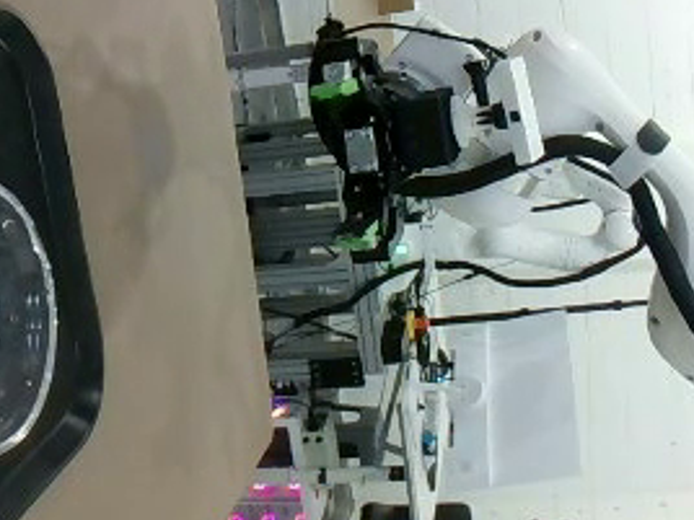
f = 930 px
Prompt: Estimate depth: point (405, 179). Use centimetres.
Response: Roughly 70 cm.

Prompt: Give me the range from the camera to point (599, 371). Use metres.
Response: Somewhere near 4.42 m.

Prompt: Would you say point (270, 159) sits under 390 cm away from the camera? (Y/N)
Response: Y

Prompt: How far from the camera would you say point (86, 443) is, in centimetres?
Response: Estimated at 58 cm.

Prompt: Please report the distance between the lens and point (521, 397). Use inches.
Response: The camera is 104 in from point (521, 397).

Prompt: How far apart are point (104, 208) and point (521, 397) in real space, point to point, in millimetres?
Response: The distance is about 2169 mm.

